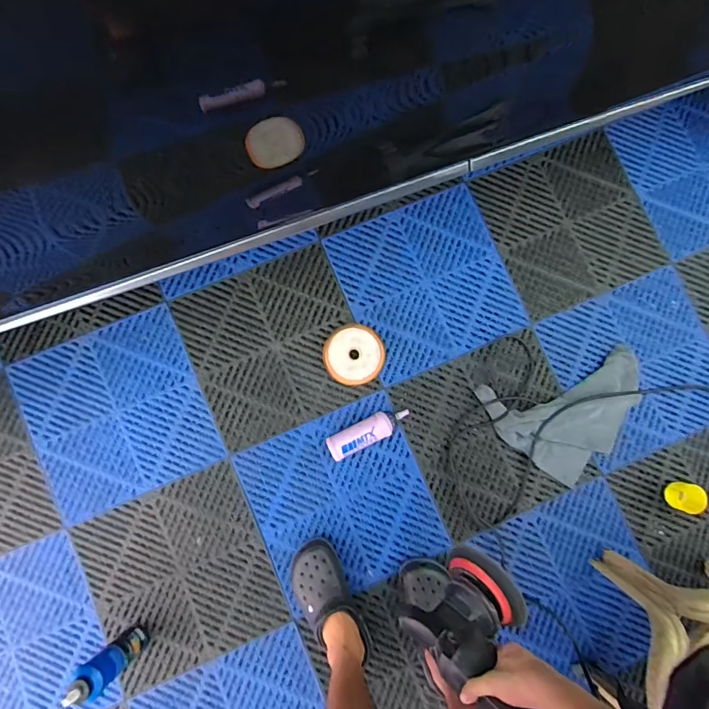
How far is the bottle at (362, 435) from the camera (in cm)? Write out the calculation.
Endpoints: (329, 452), (409, 411)
Real span ≈ 20.7 cm
Apparent span = √((409 − 329)² + (452 − 411)²) = 90 px
Focal length ≈ 460 px
Depth = focal length × real span / apparent span = 460 × 20.7 / 90 = 105.8 cm
